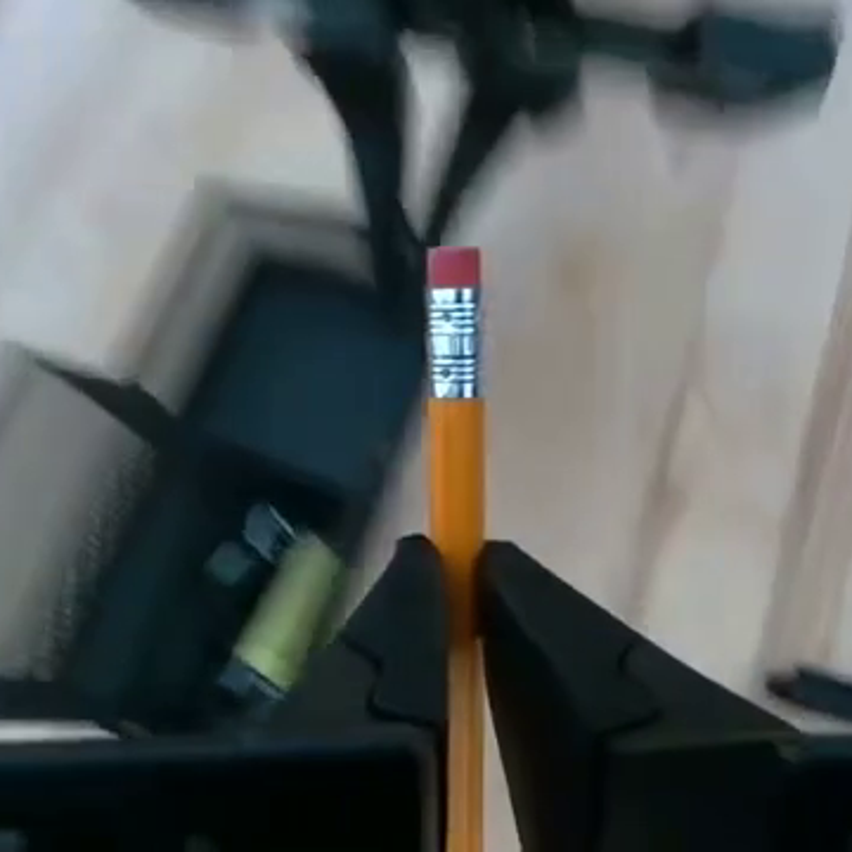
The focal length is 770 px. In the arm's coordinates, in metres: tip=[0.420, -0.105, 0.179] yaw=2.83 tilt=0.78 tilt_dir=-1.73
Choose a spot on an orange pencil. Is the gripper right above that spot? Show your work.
Orange pencil: pixel (453, 450)
Spot straight below the gripper: (460, 567)
Error right in the image ≈ 0.001 m
Error up in the image ≈ 0.011 m
Image right, in the arm's axes = (cos(yaw), sin(yaw)) = (cos(2.83), sin(2.83)) = (-0.952, 0.307)
Image up, in the arm's axes = (-sin(yaw), cos(yaw)) = (-0.307, -0.952)
Move = error right × image right + error up × image up = 0.001 × (-0.952, 0.307) + 0.011 × (-0.307, -0.952) = (-0.004, -0.010) m
Target = tip + move = (0.420, -0.105) + (-0.004, -0.010) = (0.416, -0.115) m
Length of the move = √((-0.004)² + (-0.010)²) = 0.011 m
Lined up (within 0.02 m)? 0.011 < 0.02, so yes
